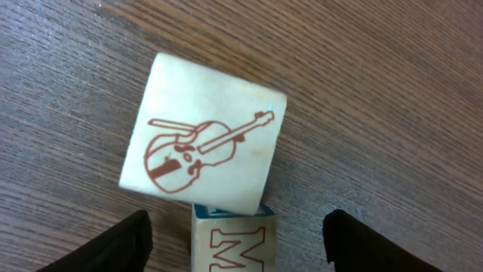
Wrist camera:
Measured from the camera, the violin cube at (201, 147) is 5.2 cm away.
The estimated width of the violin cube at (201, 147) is 3.0 cm.
